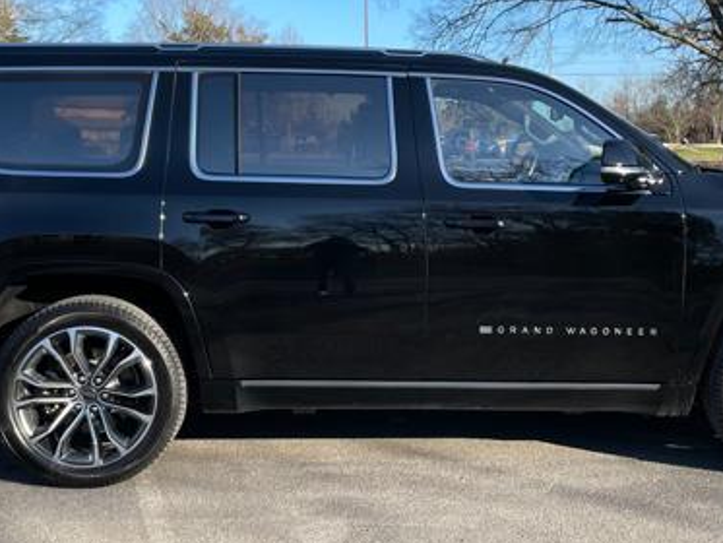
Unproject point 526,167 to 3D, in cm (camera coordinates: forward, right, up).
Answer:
(419, 75, 47)

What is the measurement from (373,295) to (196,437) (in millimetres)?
1424

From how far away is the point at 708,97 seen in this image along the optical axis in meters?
18.4

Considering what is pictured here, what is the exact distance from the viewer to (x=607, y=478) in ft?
14.0

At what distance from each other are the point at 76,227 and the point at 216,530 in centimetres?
142

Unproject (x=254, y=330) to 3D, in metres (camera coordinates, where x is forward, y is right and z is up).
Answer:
(4.18, -0.47, -0.26)

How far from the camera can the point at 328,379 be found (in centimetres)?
423

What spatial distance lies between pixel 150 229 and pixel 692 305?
7.93ft

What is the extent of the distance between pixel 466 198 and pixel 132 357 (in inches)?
64.4

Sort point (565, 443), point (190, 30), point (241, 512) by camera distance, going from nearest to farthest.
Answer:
point (241, 512) → point (565, 443) → point (190, 30)

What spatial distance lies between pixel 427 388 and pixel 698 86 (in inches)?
573

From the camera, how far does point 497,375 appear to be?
4.20 m

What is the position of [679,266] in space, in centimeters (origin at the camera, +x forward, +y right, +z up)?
(407, 141, 2)

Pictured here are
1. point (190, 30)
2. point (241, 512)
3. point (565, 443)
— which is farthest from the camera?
point (190, 30)

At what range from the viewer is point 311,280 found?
411 cm

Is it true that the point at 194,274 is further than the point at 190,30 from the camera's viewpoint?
No

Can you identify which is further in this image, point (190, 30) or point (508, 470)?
point (190, 30)

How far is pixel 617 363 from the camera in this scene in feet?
13.6

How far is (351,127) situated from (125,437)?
1746 millimetres

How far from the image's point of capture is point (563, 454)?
4592 mm

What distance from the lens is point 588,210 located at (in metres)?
4.08

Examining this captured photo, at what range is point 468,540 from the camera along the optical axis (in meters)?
3.67

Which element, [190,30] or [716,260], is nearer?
[716,260]
